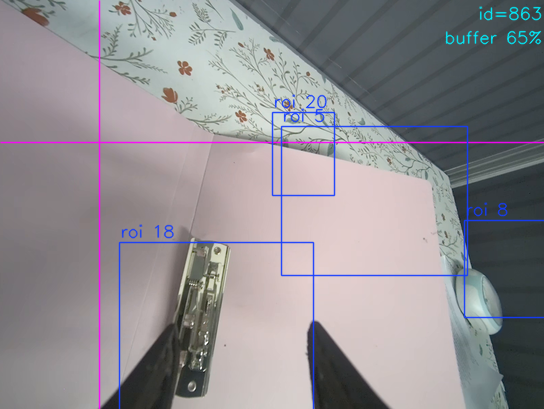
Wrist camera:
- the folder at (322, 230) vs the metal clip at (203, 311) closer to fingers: The metal clip.
